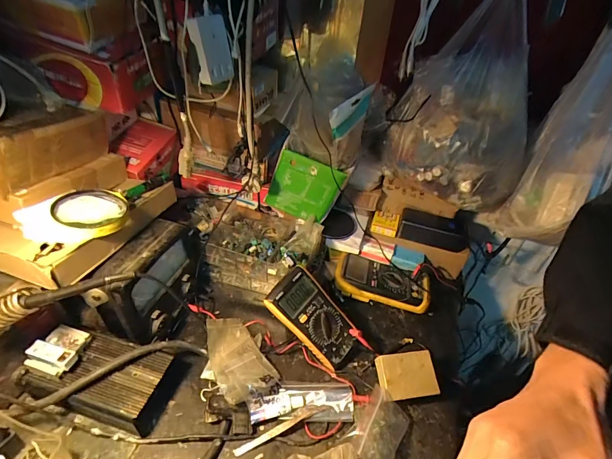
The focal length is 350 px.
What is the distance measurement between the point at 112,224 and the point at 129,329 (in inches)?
6.62

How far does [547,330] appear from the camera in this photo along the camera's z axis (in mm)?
335

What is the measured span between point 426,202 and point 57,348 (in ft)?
2.264

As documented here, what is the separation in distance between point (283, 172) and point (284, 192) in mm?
43

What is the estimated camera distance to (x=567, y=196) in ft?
1.750

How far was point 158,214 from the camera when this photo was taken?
24.10 inches

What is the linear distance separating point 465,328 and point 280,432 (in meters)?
0.706

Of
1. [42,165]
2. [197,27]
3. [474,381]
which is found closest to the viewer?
[197,27]

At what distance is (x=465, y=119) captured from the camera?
531 mm

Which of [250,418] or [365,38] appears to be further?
[365,38]

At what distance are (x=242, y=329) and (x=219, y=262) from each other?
0.145 metres

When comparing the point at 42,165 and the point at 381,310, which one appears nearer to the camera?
the point at 42,165

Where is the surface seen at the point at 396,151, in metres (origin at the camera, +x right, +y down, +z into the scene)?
(0.163, -0.141, 0.627)

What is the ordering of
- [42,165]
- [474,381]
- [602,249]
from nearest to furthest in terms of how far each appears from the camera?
[602,249] < [42,165] < [474,381]

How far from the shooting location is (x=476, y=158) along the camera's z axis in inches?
21.25

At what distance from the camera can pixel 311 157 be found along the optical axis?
62.5 cm

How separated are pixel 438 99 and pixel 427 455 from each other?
1.762 feet

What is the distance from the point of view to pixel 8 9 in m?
0.525

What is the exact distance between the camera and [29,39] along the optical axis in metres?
0.547

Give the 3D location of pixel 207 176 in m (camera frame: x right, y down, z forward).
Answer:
(-0.221, -0.120, 0.782)

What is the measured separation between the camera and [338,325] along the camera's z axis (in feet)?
1.923

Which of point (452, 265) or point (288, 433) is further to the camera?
point (452, 265)

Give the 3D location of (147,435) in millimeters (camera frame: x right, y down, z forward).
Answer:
(-229, 297, 500)
